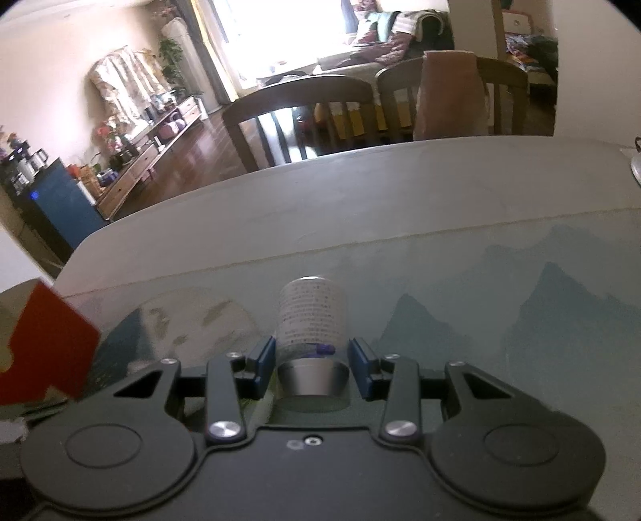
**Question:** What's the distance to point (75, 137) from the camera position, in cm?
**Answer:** Around 195.2cm.

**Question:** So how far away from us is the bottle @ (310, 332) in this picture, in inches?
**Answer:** Around 5.1in.

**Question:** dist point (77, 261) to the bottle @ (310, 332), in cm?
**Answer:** Around 58.2cm.

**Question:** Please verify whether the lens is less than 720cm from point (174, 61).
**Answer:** Yes.

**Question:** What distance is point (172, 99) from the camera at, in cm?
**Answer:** Around 316.0cm.

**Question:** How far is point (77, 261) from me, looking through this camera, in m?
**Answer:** Around 0.464m.

